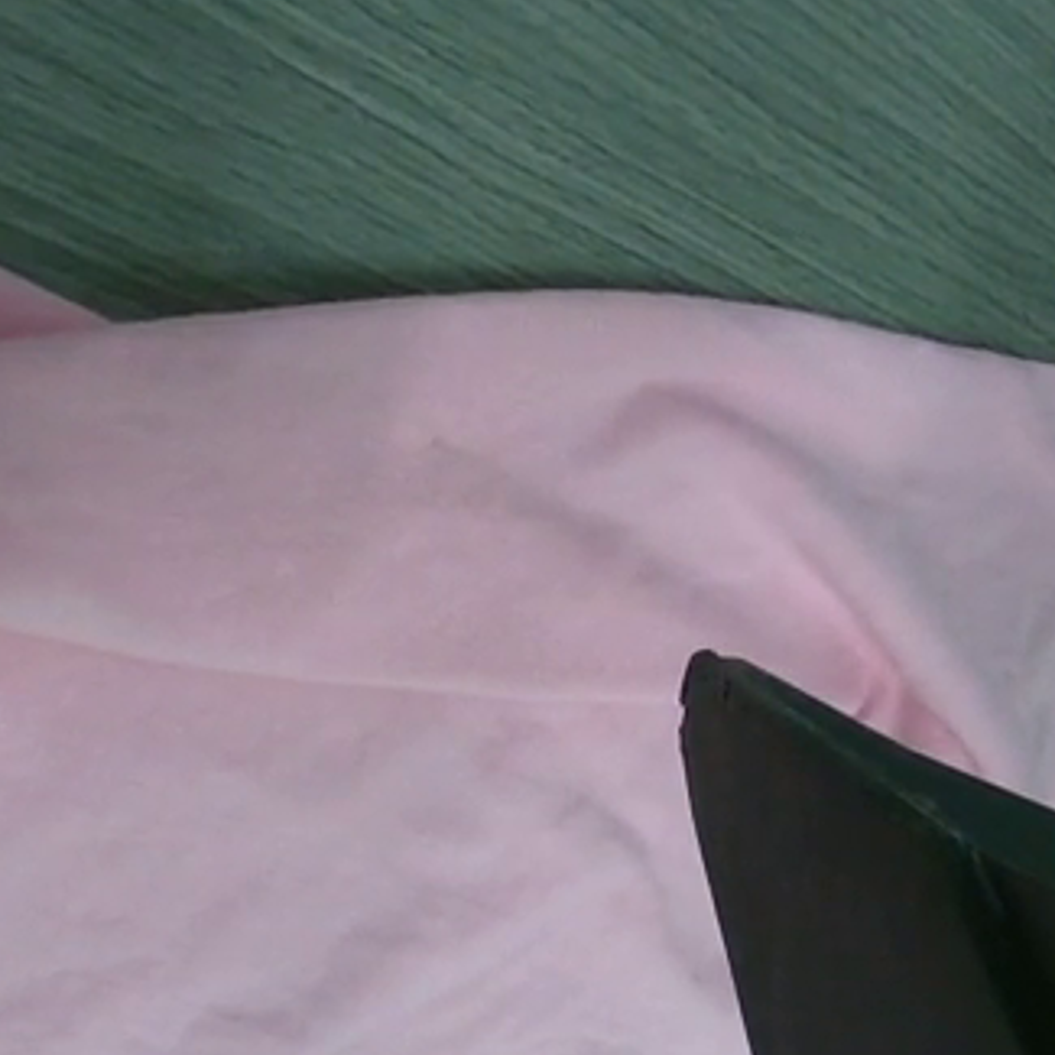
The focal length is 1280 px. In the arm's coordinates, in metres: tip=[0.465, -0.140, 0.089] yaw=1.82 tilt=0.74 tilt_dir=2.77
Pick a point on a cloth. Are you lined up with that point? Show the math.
Cloth: at (326, 985)
Going straight down, the gripper lands at: (127, 520)
Gap right in the image ≈ 0.037 m
Gap up in the image ≈ -0.105 m
Image right, in the arm's axes = (cos(yaw), sin(yaw)) = (cos(1.82), sin(1.82)) = (-0.247, 0.969)
Image up, in the arm's axes = (-sin(yaw), cos(yaw)) = (-0.969, -0.247)
Move = gap right * image right + gap up * image up = 0.037 * (-0.247, 0.969) + (-0.105) * (-0.969, -0.247) = (0.093, 0.062) m
Target = tip + move = (0.465, -0.140) + (0.093, 0.062) = (0.558, -0.078) m
Length of the move = sqrt(0.093^2 + 0.062^2) = 0.112 m
Lined up (within 0.02 m)? 0.112 >= 0.02, so no
